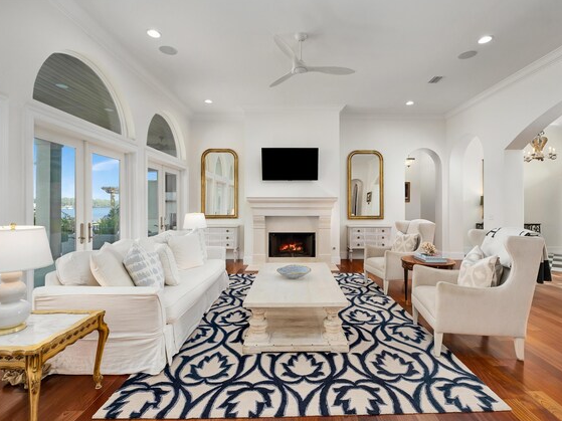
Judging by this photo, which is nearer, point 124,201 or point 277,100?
point 124,201

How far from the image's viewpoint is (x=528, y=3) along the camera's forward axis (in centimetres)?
259

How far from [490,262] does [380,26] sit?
2577mm

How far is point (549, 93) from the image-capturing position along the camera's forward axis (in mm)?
3579

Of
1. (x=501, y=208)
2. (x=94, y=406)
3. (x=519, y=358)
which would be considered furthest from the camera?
(x=501, y=208)

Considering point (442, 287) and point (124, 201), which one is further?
point (124, 201)

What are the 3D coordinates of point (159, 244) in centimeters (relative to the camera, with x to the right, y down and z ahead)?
(-127, 36, 301)

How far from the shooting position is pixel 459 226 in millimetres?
5922

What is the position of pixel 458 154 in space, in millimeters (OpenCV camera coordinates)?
(3770, -1193, 5852)

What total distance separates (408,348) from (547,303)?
230 centimetres

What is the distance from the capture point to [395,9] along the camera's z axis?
2711mm

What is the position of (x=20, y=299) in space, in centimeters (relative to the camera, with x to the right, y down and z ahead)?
(-148, 51, 166)

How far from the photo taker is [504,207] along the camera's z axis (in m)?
4.38

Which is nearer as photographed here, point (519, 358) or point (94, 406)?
point (94, 406)

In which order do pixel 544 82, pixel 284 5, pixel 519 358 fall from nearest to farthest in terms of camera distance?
1. pixel 519 358
2. pixel 284 5
3. pixel 544 82

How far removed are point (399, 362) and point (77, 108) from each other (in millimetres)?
3940

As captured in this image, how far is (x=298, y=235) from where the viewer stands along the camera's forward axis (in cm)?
574

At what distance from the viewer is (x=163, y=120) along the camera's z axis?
517 centimetres

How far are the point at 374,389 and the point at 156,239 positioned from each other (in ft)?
9.12

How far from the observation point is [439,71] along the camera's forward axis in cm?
401

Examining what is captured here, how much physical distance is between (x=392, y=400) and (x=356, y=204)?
4637 millimetres

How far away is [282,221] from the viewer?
5652 mm

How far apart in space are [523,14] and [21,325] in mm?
4792
